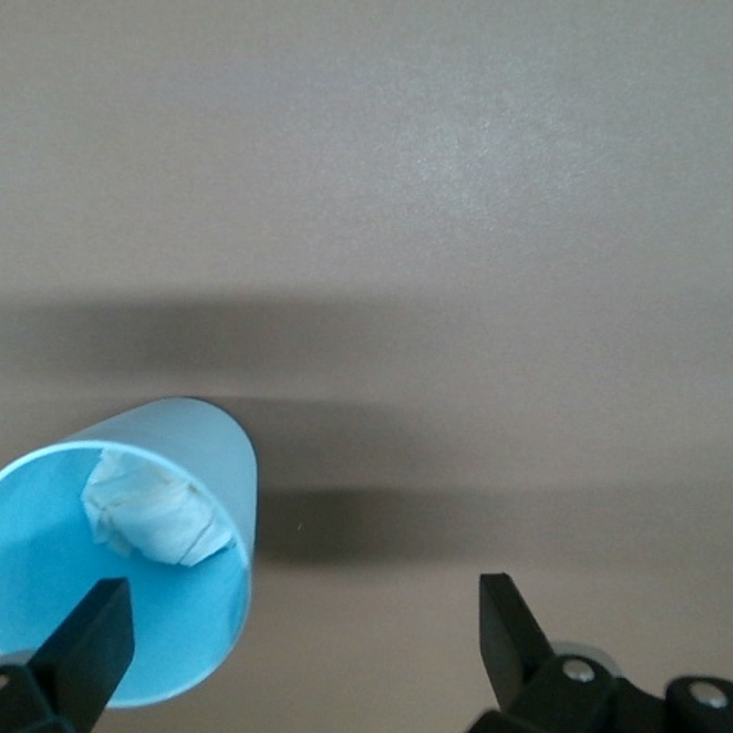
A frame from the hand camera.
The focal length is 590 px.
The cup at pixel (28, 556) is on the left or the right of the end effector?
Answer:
Left.
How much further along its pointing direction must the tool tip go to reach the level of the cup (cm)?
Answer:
Approximately 1.9 cm.
